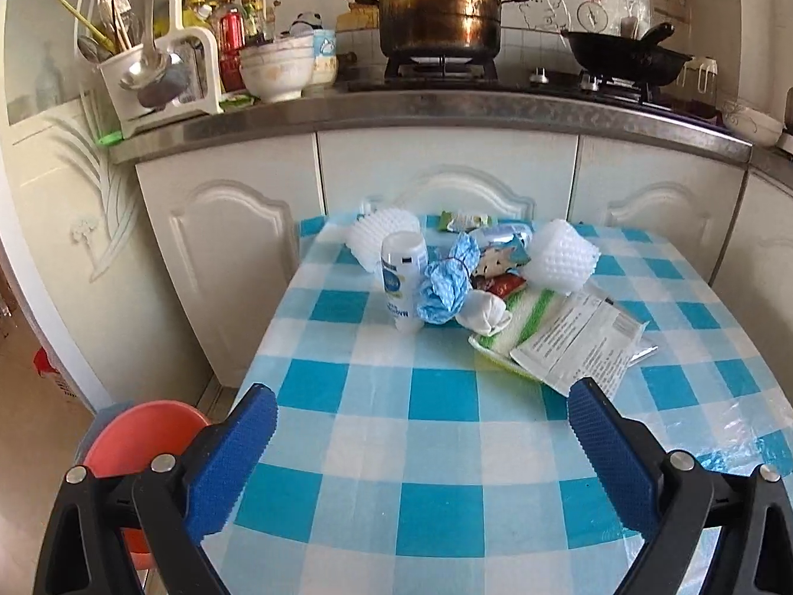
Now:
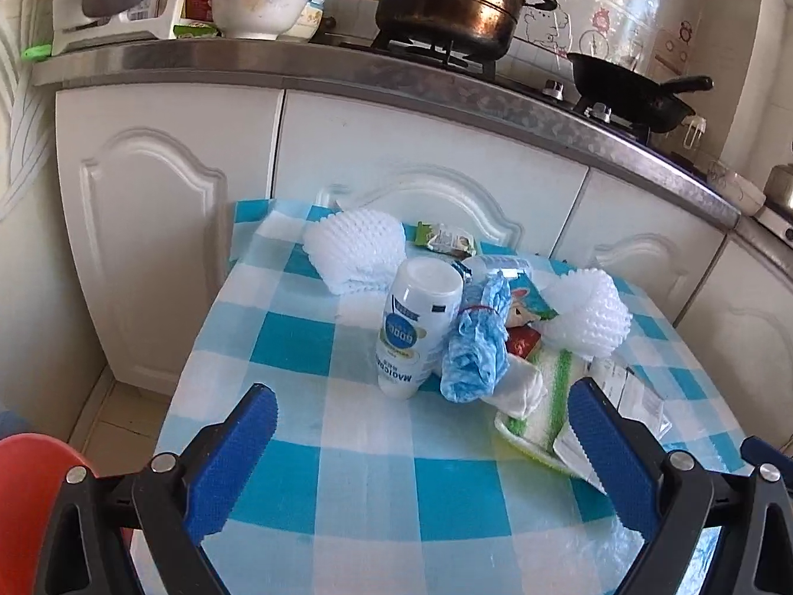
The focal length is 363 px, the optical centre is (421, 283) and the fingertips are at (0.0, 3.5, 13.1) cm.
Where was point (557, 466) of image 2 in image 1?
[521, 371]
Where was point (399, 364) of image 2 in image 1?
[397, 303]
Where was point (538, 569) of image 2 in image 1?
[498, 450]
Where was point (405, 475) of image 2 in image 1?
[405, 378]
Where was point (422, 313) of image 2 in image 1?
[397, 264]
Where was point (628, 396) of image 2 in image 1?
[597, 320]
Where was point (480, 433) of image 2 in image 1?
[467, 353]
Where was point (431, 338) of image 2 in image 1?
[410, 282]
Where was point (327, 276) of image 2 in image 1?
[363, 262]
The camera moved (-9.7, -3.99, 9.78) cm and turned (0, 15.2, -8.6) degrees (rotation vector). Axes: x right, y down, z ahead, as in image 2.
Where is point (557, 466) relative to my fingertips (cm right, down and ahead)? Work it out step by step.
In image 1: (521, 371)
Lens distortion: too large to triangulate
Estimated depth ≈ 20.6 cm
Right of the camera ≈ 9.0 cm
Down from the camera ≈ 12.2 cm
Offset = (right, down, depth) - fingertips = (9.0, 12.2, 20.6) - (0.0, 3.5, 13.1) = (9.0, 8.7, 7.5) cm
If I closed now, would that point be between the fingertips? no
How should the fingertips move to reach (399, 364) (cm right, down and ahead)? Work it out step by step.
In image 1: (397, 303)
Lens distortion: small
With the camera's turn undone = (397, 303) rotated by (0, -15.2, 8.6) degrees = (294, 293)
Parallax in x = 294 - 399 = -105 px
Pixels from centre = 294 - 421 = -127 px
Depth = (focal length × move right - pixels from centre × move ahead) / parallax = (363 × (-9.7) - (-127) × 9.78) / (-105) = (-3521.1 - (-1242.06)) / (-105) = -2279.04 / (-105) = 21.7 cm
Right of the camera = (x - centre x) × depth / focal length = (399 - 421) × 21.7 / 363 = -1.3 cm
Down from the camera = (y - centre y) × depth / focal length = (364 - 283) × 21.7 / 363 = 4.8 cm
Offset = (right, down, depth) - fingertips = (-1.3, 4.8, 21.7) - (0.0, 3.5, 13.1) = (-1.3, 1.3, 8.6) cm
If I closed now, would that point be between the fingertips? no
